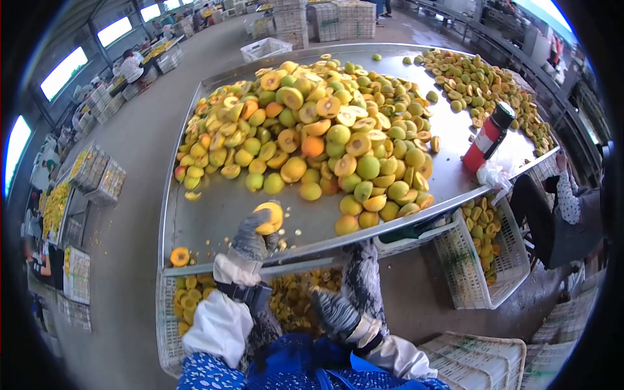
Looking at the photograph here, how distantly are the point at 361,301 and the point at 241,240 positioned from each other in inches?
12.16

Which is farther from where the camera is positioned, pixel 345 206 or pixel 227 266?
pixel 345 206

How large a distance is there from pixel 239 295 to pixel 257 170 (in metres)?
0.386

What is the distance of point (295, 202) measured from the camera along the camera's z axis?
1.806 feet

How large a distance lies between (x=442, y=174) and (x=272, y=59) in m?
1.069

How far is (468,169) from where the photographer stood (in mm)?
544

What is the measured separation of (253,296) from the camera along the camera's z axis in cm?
32.8

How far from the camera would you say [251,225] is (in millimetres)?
331

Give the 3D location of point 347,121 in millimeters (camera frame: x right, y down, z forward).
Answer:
(91, -182, 487)

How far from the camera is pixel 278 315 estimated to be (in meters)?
0.597

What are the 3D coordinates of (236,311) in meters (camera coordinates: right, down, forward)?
(-0.123, 0.197, 0.273)

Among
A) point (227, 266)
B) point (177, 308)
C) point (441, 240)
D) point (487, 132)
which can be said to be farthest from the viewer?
point (441, 240)

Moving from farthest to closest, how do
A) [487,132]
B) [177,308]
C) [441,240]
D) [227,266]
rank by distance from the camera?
1. [441,240]
2. [177,308]
3. [487,132]
4. [227,266]

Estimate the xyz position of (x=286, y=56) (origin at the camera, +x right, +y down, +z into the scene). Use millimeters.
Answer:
(-147, -812, 992)

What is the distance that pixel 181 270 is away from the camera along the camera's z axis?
448mm

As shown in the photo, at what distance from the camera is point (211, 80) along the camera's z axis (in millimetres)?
1007

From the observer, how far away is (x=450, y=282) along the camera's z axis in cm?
69.2

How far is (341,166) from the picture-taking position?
1.611ft

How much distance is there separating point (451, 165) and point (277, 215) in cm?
59.5

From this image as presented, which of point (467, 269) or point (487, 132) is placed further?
point (467, 269)

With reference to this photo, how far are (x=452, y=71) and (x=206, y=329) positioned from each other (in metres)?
1.456

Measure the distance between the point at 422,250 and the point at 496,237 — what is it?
0.459 meters
